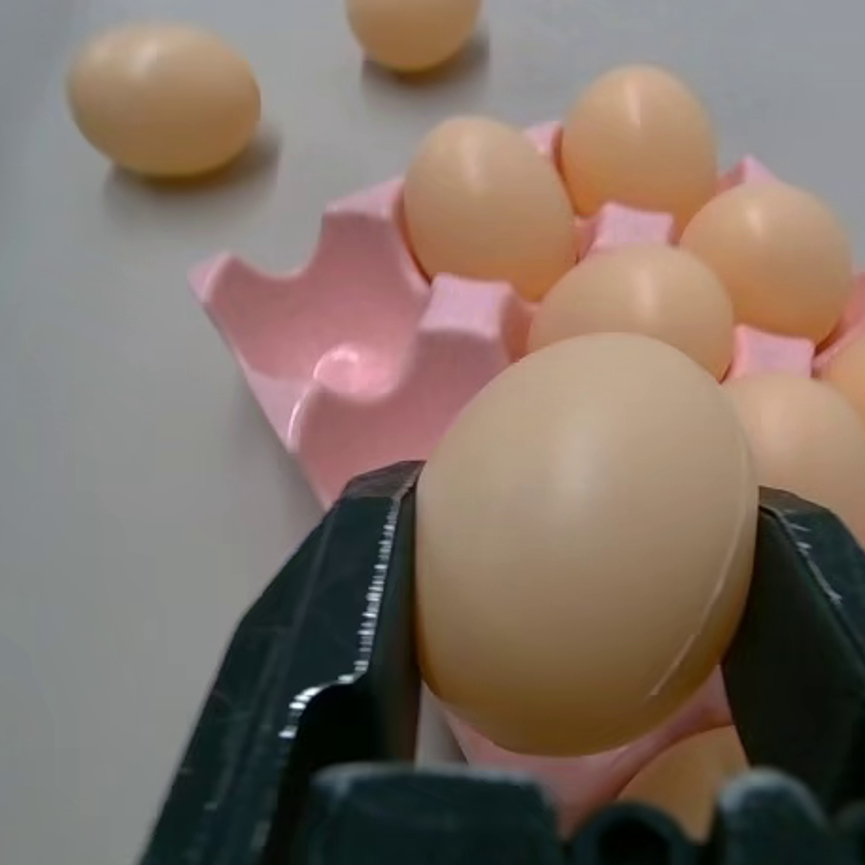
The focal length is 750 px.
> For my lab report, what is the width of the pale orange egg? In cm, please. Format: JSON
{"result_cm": 3.5}
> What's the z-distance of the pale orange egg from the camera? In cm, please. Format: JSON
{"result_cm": 7.2}
